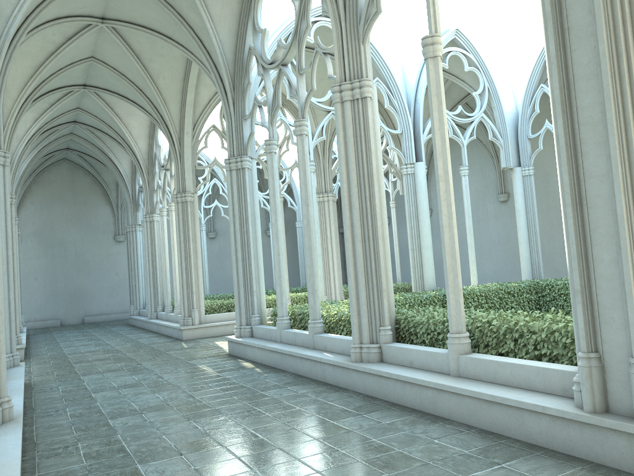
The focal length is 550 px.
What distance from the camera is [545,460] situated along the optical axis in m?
4.21

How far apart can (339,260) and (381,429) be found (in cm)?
1249

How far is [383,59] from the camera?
527 inches

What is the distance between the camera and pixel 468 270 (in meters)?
23.5

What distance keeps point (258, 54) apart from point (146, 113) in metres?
6.89

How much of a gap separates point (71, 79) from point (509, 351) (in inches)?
576

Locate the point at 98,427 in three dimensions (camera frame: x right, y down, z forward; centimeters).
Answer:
(-248, 215, 624)

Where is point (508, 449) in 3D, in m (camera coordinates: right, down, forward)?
(1.57, 1.74, 4.52)

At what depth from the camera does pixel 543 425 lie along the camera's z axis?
4.49 m

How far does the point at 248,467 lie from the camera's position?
14.9 feet

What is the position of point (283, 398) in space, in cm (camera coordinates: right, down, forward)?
(-43, 204, 700)

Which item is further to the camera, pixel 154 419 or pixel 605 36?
pixel 154 419

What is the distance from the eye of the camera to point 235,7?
10.8m

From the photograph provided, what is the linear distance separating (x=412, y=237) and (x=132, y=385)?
753 centimetres

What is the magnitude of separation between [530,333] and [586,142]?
2211 millimetres

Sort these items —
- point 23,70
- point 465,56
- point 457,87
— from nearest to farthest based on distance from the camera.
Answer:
1. point 23,70
2. point 465,56
3. point 457,87

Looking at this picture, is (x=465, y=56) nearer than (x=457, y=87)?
Yes

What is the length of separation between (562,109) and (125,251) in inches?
997

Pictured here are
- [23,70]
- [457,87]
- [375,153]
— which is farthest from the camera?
[457,87]

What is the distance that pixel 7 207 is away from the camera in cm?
951

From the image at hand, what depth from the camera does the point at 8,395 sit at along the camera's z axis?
264 inches

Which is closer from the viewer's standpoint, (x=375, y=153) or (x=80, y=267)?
(x=375, y=153)

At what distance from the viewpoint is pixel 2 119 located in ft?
31.6
